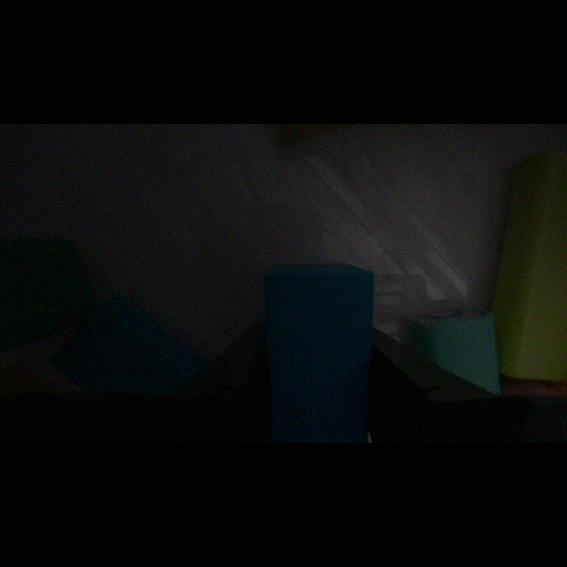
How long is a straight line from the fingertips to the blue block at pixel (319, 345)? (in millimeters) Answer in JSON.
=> {"answer_mm": 30}
